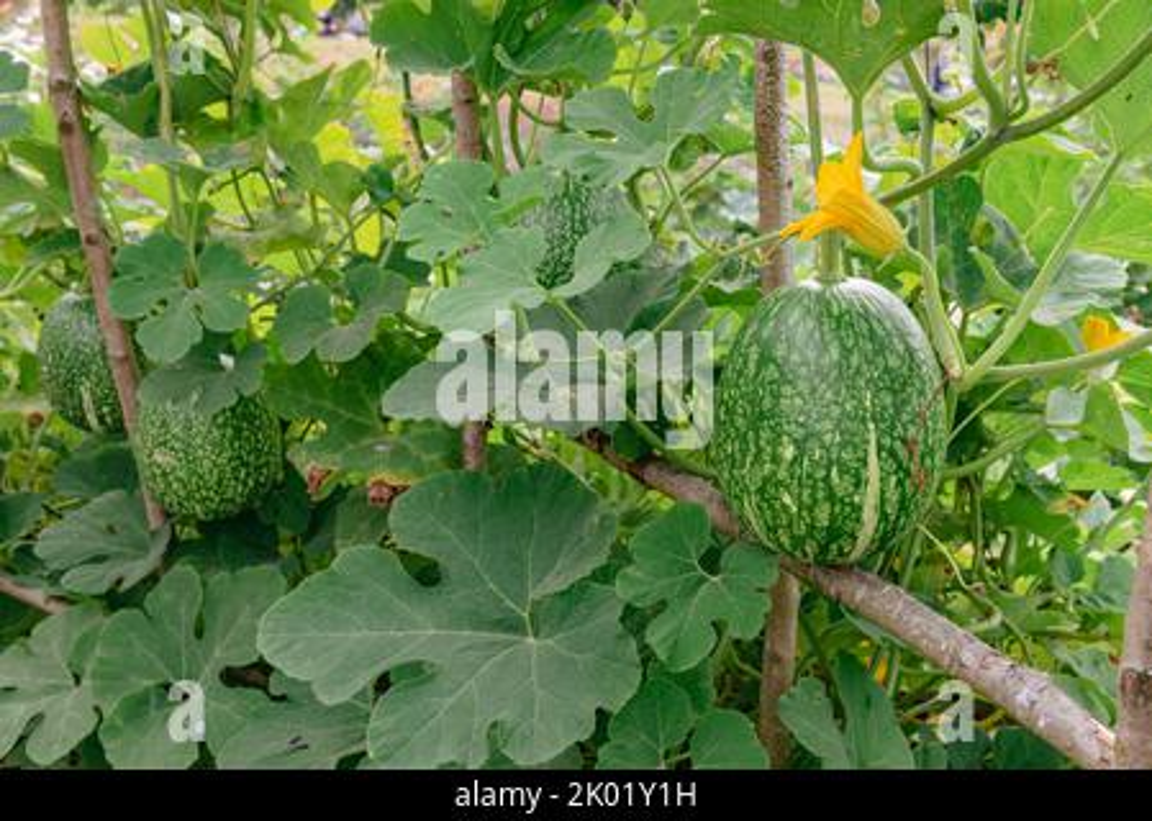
Does the wooden branch at 768,283 lie beyond 3m of the camera?
=> no
How much distance separates the camera from the large green leaf at 470,622? Answer in a sentence.
=> The camera is separated from the large green leaf at 470,622 by 1.6m.
Is the gourd stem at 1040,280 in excess of 0.7m from the lens?
=> yes
Depth reading at the green striped gourd at 830,422? Answer in a sentence.
=> Along the camera's viewing axis, the green striped gourd at 830,422 is 1.5m out.
How much distance lies between the large green leaf at 470,622 and the gourd stem at 1040,280, point to point? Answer in a sentence.
=> The actual distance between the large green leaf at 470,622 and the gourd stem at 1040,280 is close to 0.5m.
Need depth of pixel 173,465 from the camera. Answer in a sentence.
=> In camera coordinates, pixel 173,465 has a depth of 1.9m.
the camera and pixel 855,501 more than 0.61m apart?
=> yes
